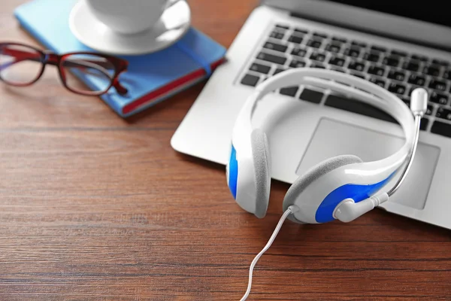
**wondering how long the laptop trackpad near [371, 151] is
Reply in plain English.**
About 0.109m, I think.

**Determine the length of the ear cushion near [261, 171]. Reply in plain English.**
About 0.068m.

**Kindly provide the distance between the laptop trackpad near [371, 151] and the ear cushion near [261, 171]. Reply in plain English.**
Looks like 0.132m.

